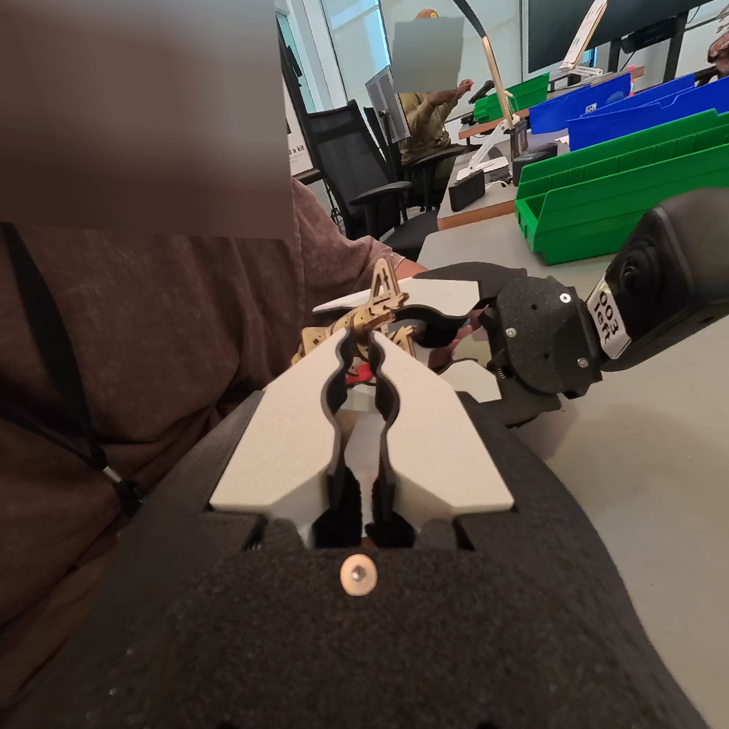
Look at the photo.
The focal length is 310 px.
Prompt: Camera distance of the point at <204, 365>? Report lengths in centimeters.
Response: 29.8 centimetres, roughly.

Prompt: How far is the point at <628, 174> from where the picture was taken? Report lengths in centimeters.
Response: Close to 34.6 centimetres.

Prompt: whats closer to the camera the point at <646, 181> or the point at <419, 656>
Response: The point at <419, 656> is in front.

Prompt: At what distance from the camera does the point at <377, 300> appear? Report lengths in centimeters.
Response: It's roughly 15.0 centimetres from the lens.

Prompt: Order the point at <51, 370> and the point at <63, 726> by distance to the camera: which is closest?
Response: It's the point at <63, 726>.

